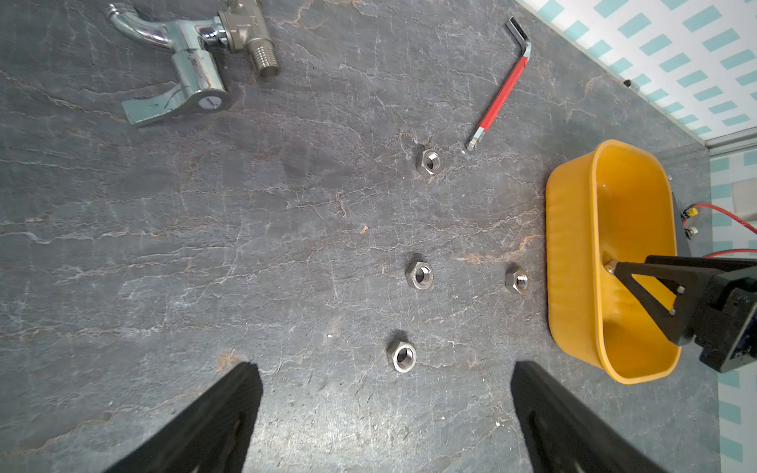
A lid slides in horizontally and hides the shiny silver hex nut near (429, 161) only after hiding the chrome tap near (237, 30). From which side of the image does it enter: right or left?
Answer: left
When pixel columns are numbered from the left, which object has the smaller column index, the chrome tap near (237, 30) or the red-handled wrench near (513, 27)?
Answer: the chrome tap
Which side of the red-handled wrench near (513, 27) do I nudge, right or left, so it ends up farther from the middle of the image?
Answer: left
